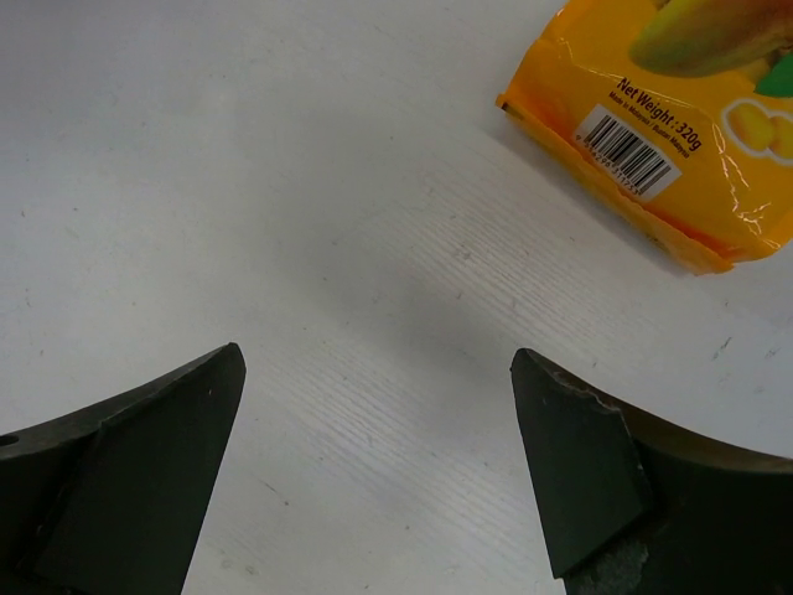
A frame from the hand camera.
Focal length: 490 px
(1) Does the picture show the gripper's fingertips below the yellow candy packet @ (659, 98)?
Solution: Yes.
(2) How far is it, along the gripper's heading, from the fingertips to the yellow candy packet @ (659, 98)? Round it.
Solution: Looks like 10 cm.
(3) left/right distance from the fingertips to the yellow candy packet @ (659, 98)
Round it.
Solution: From here, 11 cm right.
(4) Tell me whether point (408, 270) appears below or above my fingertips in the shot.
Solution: Point (408, 270) appears above the fingertips in the shot.
